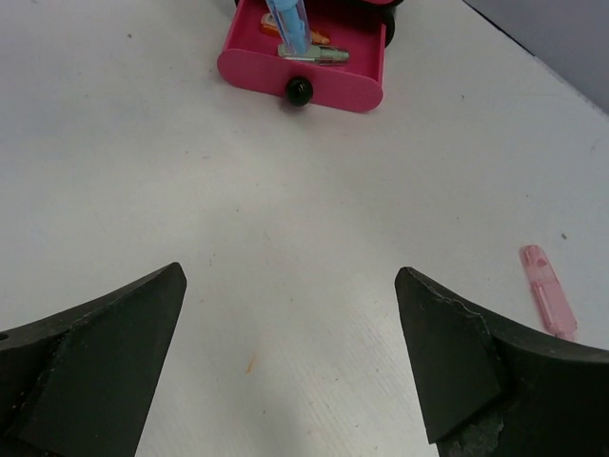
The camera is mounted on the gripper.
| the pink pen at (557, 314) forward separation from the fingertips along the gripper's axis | 0.073m |
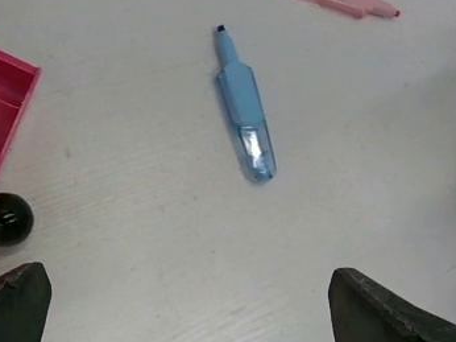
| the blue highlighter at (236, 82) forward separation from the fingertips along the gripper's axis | 0.225m |
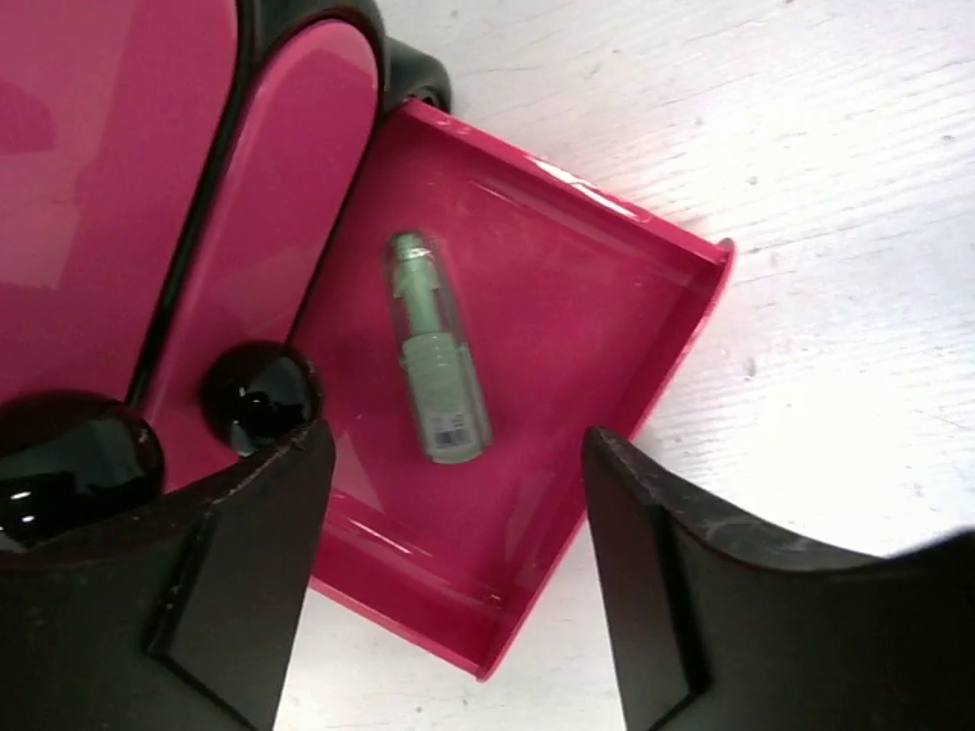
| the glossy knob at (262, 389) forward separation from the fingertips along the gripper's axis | 0.006m |
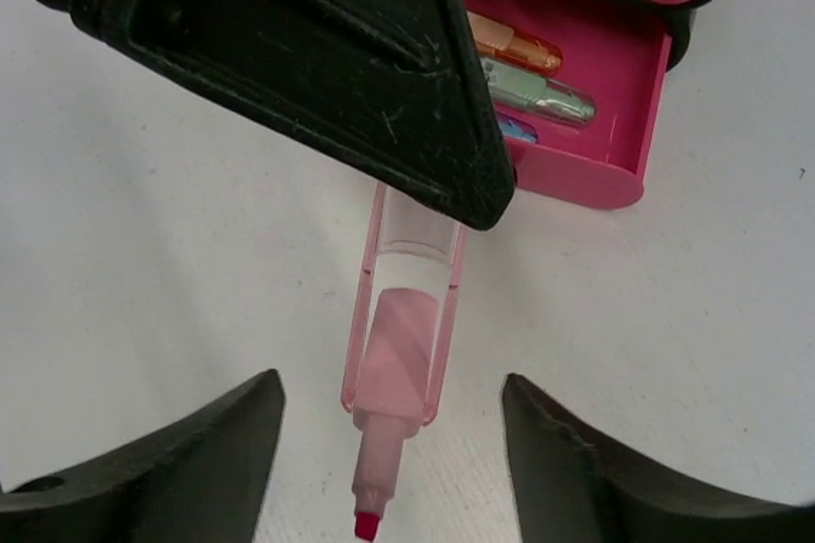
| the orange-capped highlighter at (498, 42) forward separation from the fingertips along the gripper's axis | 0.297m |
